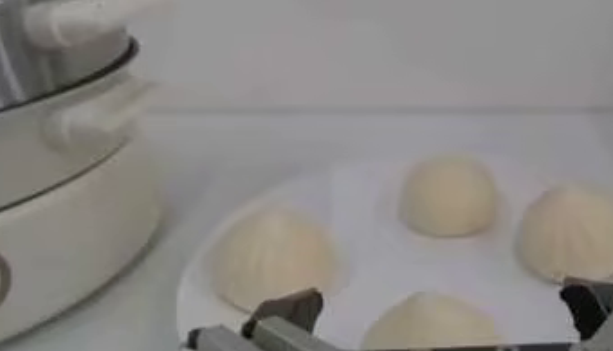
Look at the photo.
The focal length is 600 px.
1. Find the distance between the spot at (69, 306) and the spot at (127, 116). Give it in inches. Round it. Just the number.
5
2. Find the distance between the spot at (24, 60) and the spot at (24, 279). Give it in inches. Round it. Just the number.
6
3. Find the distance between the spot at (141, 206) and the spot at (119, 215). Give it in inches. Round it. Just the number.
1
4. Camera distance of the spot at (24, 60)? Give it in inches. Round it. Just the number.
15
